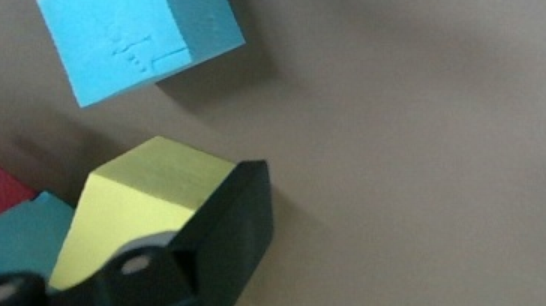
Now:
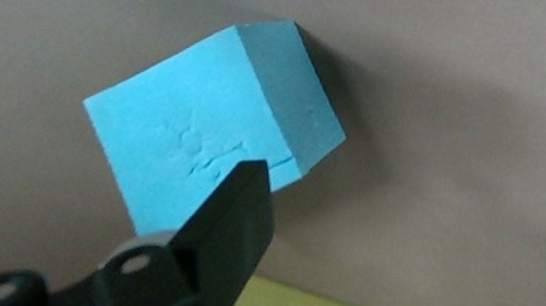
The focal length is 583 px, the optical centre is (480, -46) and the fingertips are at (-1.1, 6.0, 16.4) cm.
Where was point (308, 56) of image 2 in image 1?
out of view
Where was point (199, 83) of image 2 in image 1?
out of view
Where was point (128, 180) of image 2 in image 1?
[68, 58]
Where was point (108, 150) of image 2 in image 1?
[54, 36]
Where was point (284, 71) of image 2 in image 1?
out of view
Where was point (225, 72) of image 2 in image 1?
out of view
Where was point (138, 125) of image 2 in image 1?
[76, 18]
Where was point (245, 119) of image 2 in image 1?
[153, 18]
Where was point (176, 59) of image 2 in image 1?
out of view
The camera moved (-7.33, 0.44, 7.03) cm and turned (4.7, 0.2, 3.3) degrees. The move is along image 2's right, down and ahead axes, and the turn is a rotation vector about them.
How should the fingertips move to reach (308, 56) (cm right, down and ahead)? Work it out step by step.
Same point in image 1: out of view, so can't triangulate
Depth ~ 26.3 cm
Right of the camera = (x - centre x) * depth / focal length = (308 - 480) * 26.3 / 583 = -7.8 cm
Down from the camera = (y - centre y) * depth / focal length = (56 - (-46)) * 26.3 / 583 = 4.6 cm
Offset = (right, down, depth) - fingertips = (-7.8, 4.6, 26.3) - (-1.1, 6.0, 16.4) = (-6.7, -1.4, 9.9) cm
Between the fingers? no
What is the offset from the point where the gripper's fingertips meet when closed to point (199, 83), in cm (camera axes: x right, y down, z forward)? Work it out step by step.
Same point in image 1: out of view, so can't triangulate
Depth ~ 20.5 cm
Right of the camera = (x - centre x) * depth / focal length = (199 - 480) * 20.5 / 583 = -9.9 cm
Down from the camera = (y - centre y) * depth / focal length = (83 - (-46)) * 20.5 / 583 = 4.5 cm
Offset = (right, down, depth) - fingertips = (-9.9, 4.5, 20.5) - (-1.1, 6.0, 16.4) = (-8.8, -1.5, 4.1) cm
Between the fingers? no
